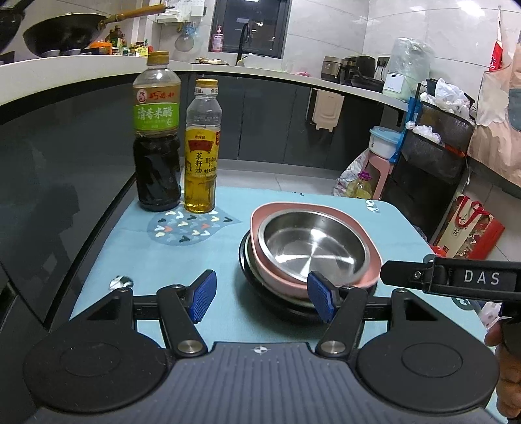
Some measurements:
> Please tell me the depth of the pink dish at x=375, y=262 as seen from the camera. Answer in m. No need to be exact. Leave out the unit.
0.23
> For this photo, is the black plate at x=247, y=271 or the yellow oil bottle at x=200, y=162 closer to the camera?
black plate
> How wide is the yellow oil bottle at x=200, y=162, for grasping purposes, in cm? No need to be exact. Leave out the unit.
5
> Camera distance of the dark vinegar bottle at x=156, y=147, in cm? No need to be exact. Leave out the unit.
34
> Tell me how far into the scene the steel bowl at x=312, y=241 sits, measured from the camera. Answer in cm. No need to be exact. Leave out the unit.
29
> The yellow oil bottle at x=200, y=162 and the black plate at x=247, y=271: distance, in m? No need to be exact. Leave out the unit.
0.19
